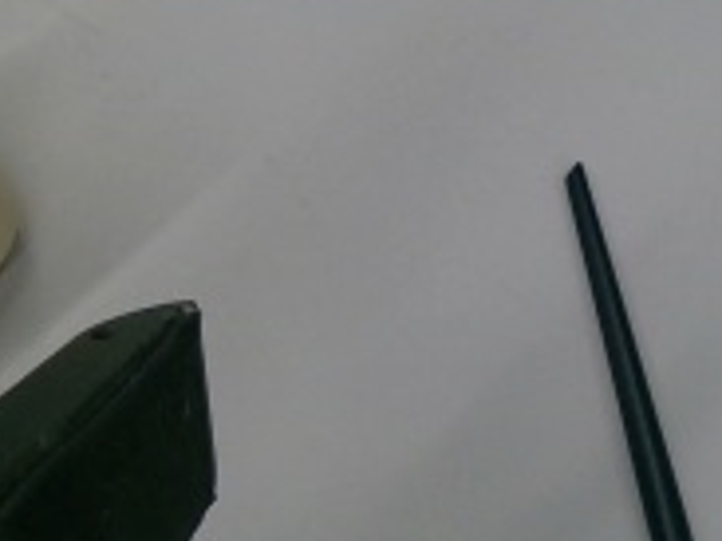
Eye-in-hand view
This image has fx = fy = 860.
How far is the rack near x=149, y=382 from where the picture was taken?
Rack not found.
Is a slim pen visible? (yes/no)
Yes.
